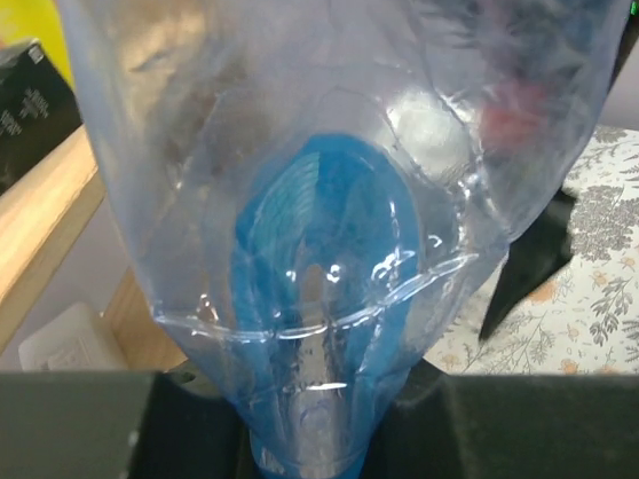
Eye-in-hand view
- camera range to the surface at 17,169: 25.9 centimeters
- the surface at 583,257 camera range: 60.4 centimeters
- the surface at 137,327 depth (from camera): 45.8 centimeters
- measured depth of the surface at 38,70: 26.8 centimeters
